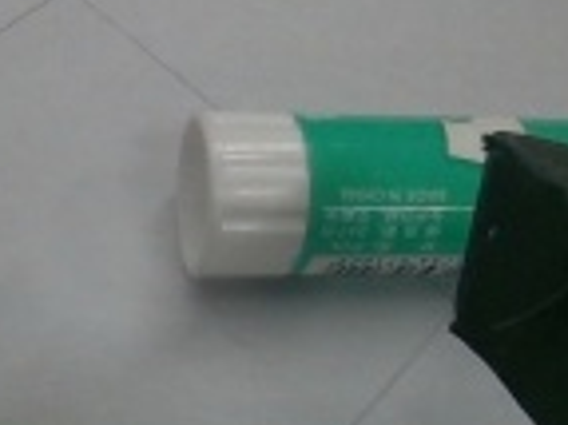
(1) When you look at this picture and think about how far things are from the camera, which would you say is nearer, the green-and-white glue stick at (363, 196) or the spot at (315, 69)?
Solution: the green-and-white glue stick at (363, 196)
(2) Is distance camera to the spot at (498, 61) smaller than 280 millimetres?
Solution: yes
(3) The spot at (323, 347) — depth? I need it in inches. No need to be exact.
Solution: about 6 inches
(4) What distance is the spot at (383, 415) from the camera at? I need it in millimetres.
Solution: about 137 millimetres
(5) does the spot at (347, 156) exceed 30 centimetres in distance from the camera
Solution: no
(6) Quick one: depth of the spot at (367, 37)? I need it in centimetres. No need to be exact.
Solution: about 18 centimetres
